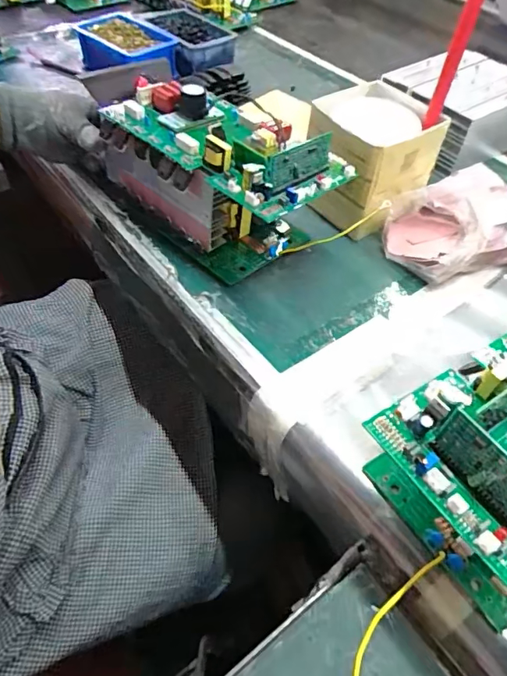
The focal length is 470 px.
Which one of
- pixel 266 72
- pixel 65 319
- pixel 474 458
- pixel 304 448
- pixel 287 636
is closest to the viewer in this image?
pixel 474 458

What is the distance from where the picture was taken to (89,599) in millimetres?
465

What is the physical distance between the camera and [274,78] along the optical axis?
736 millimetres

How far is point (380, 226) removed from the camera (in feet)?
1.737

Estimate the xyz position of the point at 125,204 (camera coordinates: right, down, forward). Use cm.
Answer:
(-13.9, -14.6, 51.5)

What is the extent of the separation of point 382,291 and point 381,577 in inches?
10.27

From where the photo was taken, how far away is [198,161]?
416 mm

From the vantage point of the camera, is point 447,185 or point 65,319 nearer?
point 447,185

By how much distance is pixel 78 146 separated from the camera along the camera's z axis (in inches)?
20.30

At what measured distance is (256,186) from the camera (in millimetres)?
381

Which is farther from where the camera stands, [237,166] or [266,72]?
[266,72]

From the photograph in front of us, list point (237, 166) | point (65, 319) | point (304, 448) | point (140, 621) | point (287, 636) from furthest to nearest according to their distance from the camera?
point (65, 319)
point (140, 621)
point (237, 166)
point (304, 448)
point (287, 636)

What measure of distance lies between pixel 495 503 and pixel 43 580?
16.32 inches

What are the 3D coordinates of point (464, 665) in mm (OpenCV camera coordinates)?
(128, 198, 285)

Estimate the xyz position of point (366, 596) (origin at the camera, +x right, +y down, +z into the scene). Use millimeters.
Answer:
(71, 163, 296)

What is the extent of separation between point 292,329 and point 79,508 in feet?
0.999

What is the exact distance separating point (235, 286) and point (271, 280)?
0.129 feet

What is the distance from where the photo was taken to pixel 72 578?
461 millimetres

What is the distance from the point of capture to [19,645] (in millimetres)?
430

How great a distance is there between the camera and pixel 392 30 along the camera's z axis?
907 millimetres

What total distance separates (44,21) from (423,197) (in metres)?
0.770

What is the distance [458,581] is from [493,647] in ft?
0.143

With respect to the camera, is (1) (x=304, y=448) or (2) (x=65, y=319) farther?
(2) (x=65, y=319)
